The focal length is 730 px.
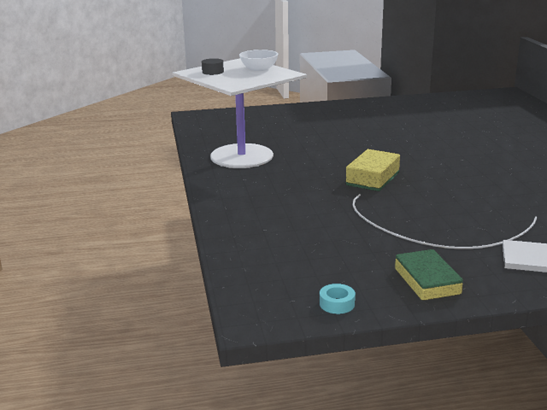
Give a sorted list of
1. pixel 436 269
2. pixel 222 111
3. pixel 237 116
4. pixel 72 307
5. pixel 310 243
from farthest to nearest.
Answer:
pixel 72 307
pixel 222 111
pixel 237 116
pixel 310 243
pixel 436 269

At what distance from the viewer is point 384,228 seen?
129.7 centimetres

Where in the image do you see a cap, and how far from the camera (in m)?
(212, 67), 1.535 m

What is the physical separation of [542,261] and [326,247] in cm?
34.5

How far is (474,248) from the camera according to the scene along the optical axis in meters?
1.221

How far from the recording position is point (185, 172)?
1551mm

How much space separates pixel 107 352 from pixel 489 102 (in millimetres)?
1295

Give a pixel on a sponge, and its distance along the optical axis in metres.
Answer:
(428, 274), 1.098 metres

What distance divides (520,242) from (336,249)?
0.306 meters

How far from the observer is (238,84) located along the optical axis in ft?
4.814

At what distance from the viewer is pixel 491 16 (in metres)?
2.096

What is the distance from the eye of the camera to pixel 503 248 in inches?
47.46

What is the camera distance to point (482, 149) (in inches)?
64.98

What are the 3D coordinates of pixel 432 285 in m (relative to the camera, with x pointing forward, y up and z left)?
(1.071, -0.118, -0.232)

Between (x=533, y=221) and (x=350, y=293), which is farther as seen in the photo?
(x=533, y=221)

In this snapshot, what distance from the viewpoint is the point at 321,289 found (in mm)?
1076

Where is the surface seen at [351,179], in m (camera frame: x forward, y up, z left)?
(1.464, 0.050, -0.156)

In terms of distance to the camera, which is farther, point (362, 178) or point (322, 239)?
point (362, 178)

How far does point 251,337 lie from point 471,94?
129.2 cm
